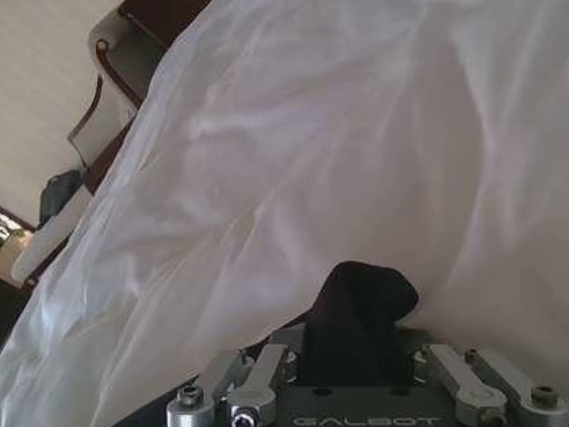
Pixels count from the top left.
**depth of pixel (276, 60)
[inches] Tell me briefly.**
The distance between the lens and pixel (276, 60) is 20.7 inches.

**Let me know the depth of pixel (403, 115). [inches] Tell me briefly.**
Pixel (403, 115) appears at a camera distance of 11.3 inches.

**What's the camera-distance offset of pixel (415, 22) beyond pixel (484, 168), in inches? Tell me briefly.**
The distance from the camera to pixel (415, 22) exceeds that to pixel (484, 168) by 6.6 inches.

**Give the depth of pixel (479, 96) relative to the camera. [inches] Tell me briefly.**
The distance between the lens and pixel (479, 96) is 9.5 inches.

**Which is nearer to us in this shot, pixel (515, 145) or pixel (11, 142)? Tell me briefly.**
Of the two, pixel (515, 145) and pixel (11, 142), the one nearest the camera is pixel (515, 145).

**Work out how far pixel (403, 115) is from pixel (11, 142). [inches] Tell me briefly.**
As the crow flies, pixel (403, 115) to pixel (11, 142) is 166.0 inches.

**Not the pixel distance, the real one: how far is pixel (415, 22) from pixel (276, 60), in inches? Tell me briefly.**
The distance separating pixel (415, 22) and pixel (276, 60) is roughly 7.2 inches.

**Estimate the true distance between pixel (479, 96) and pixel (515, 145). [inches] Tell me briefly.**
Going straight from pixel (479, 96) to pixel (515, 145) covers 1.9 inches.

